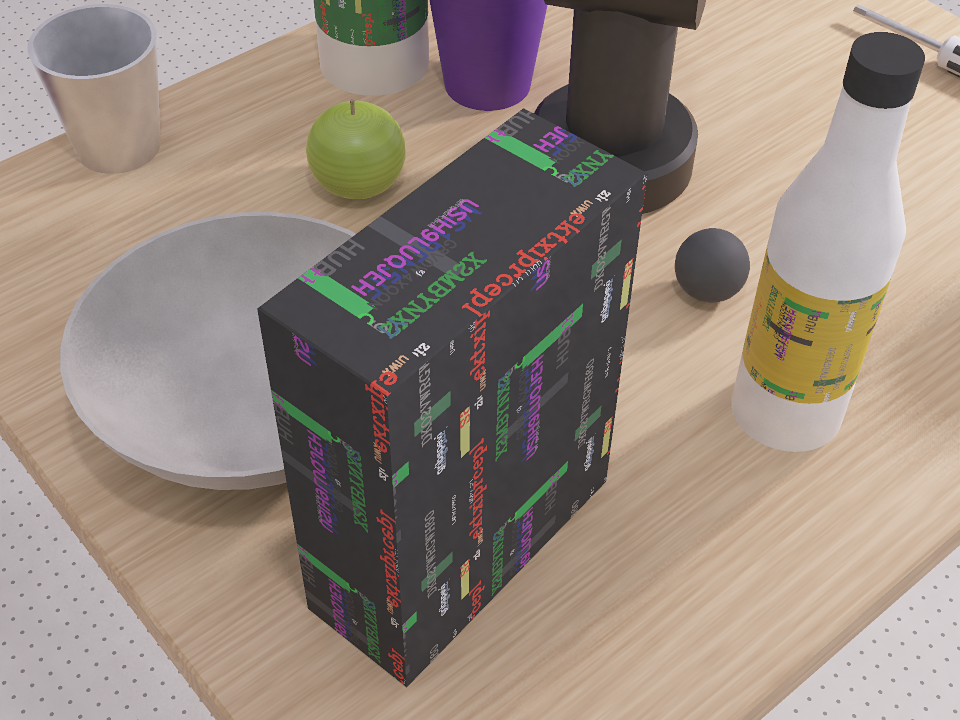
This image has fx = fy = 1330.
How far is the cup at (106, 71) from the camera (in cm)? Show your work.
Actual size ≈ 10.3 cm
Opposite edges: (76, 8), (149, 161)
Size in pixels = √((149 - 76)² + (161 - 8)²) = 170 px
Distance = focal length · actual size / size in pixels = 1330 · 10.3 / 170 = 80.6 cm
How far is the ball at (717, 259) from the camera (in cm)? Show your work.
Actual size ≈ 4.1 cm
Opposite edges: (686, 291), (738, 239)
Size in pixels = √((738 - 686)² + (291 - 239)²) = 74 px
Distance = focal length · actual size / size in pixels = 1330 · 4.1 / 74 = 73.7 cm
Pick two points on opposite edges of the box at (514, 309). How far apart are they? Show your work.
Actual size ≈ 21.8 cm
Opposite edges: (296, 535), (646, 173)
Size in pixels = √((646 - 296)² + (535 - 173)²) = 504 px
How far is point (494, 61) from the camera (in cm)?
85.5
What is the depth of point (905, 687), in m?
1.518
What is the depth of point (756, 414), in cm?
69.6
